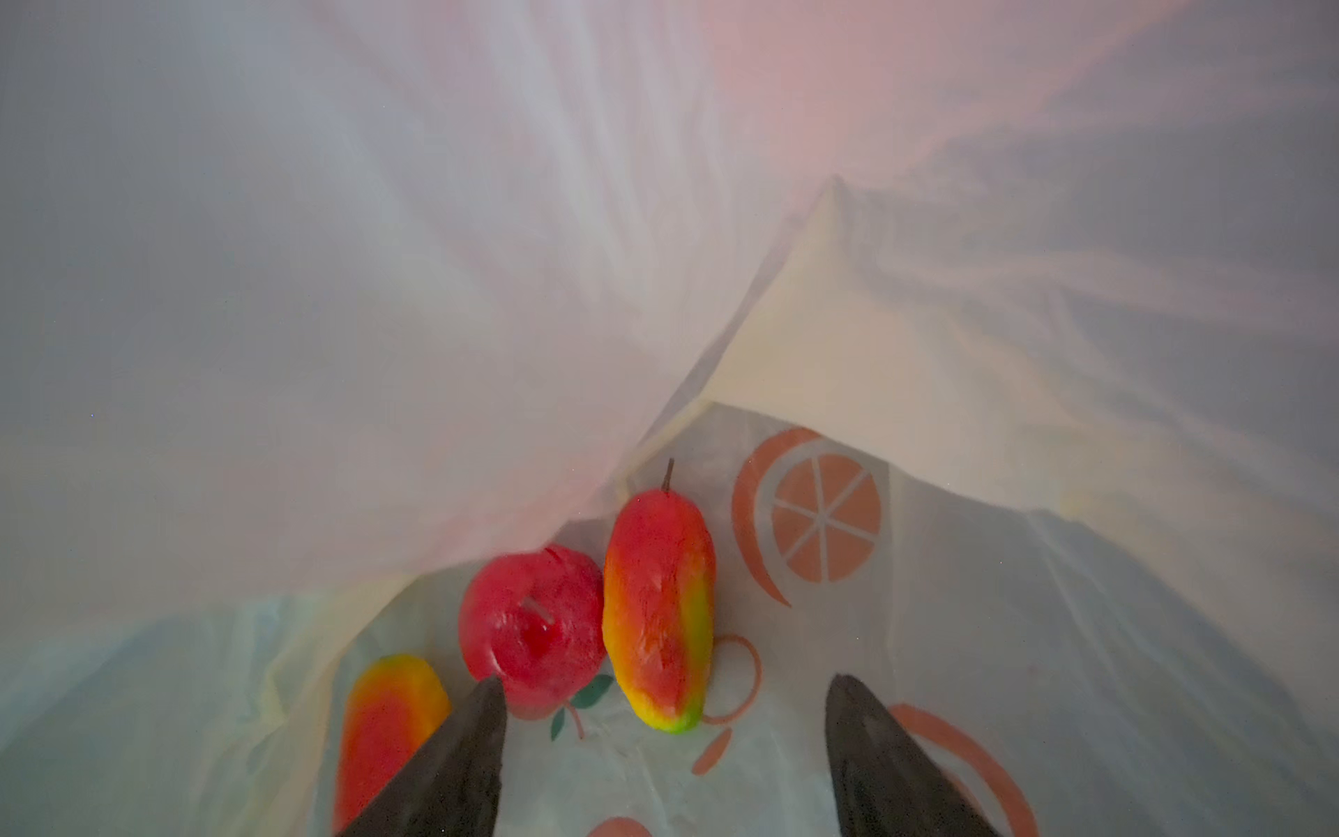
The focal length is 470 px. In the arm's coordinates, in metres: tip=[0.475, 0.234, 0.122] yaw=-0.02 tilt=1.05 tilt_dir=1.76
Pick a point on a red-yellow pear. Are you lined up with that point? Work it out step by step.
Red-yellow pear: at (658, 609)
Spot straight below the gripper: (758, 716)
Error right in the picture: about -0.030 m
Error up in the picture: about 0.032 m
Picture right, in the arm's axes = (cos(yaw), sin(yaw)) = (cos(-0.02), sin(-0.02)) = (1.000, -0.020)
Picture up, in the arm's axes = (-sin(yaw), cos(yaw)) = (0.020, 1.000)
Move = error right * picture right + error up * picture up = -0.030 * (1.000, -0.020) + 0.032 * (0.020, 1.000) = (-0.029, 0.033) m
New position = tip + move = (0.475, 0.234) + (-0.029, 0.033) = (0.446, 0.267) m
Distance to move = sqrt((-0.029)^2 + 0.033^2) = 0.044 m
Lined up (within 0.02 m)? 0.044 >= 0.02, so no
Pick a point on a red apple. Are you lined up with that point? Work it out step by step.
Red apple: at (532, 631)
Spot straight below the gripper: (758, 716)
Error right in the picture: about -0.086 m
Error up in the picture: about 0.027 m
Picture right, in the arm's axes = (cos(yaw), sin(yaw)) = (cos(-0.02), sin(-0.02)) = (1.000, -0.020)
Picture up, in the arm's axes = (-sin(yaw), cos(yaw)) = (0.020, 1.000)
Move = error right * picture right + error up * picture up = -0.086 * (1.000, -0.020) + 0.027 * (0.020, 1.000) = (-0.085, 0.029) m
New position = tip + move = (0.475, 0.234) + (-0.085, 0.029) = (0.390, 0.263) m
Distance to move = sqrt((-0.085)^2 + 0.029^2) = 0.090 m
Lined up (within 0.02 m)? 0.090 >= 0.02, so no
